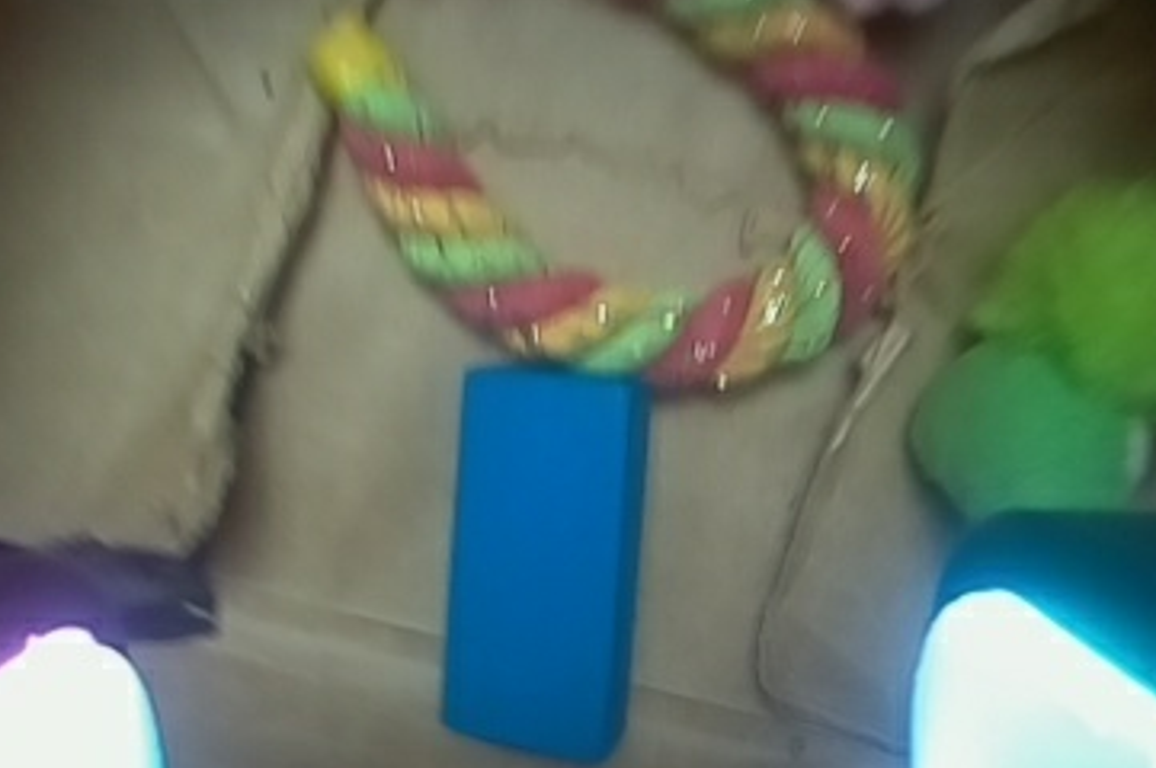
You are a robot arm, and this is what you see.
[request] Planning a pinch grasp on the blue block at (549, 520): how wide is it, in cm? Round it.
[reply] 3
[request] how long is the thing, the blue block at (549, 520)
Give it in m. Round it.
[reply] 0.06
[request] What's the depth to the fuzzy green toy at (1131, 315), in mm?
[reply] 152
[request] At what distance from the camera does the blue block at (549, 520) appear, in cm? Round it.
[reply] 17
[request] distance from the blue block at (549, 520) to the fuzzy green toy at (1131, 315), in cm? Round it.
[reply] 9
